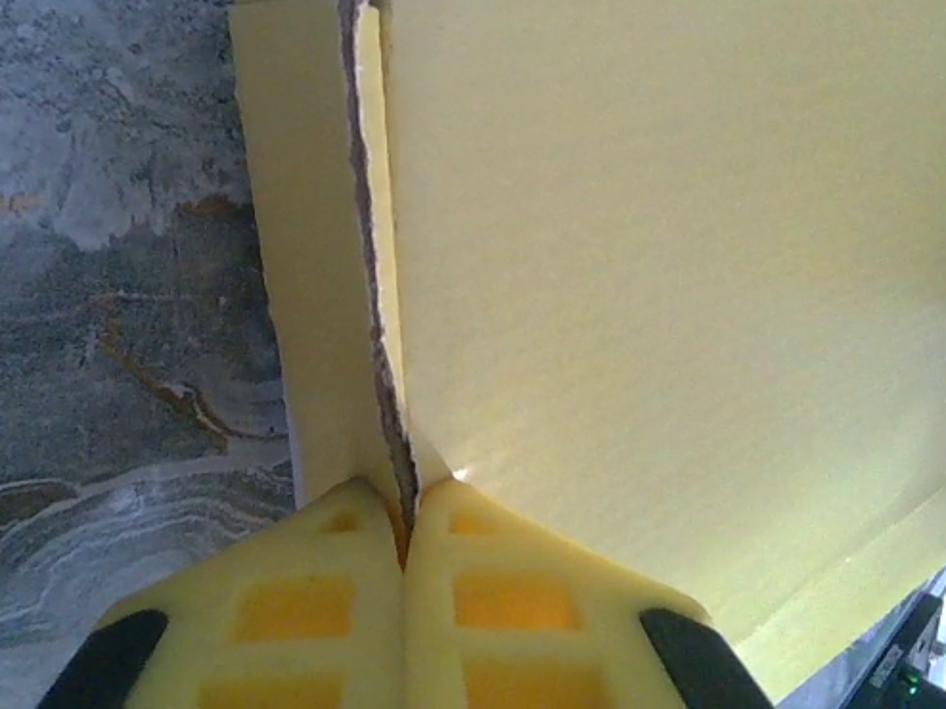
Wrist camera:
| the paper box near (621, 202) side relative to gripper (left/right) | right |
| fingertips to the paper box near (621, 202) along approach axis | 22 mm |
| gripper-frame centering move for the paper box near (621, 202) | 29 mm to the right, then 35 mm up |
